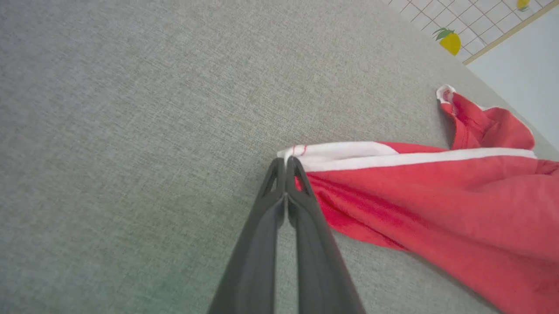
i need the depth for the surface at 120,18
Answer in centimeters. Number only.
13.4
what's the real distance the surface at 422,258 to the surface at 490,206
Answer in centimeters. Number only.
6.1
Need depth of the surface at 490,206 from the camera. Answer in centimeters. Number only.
14.4
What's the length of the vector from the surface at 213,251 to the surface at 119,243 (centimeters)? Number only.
4.4
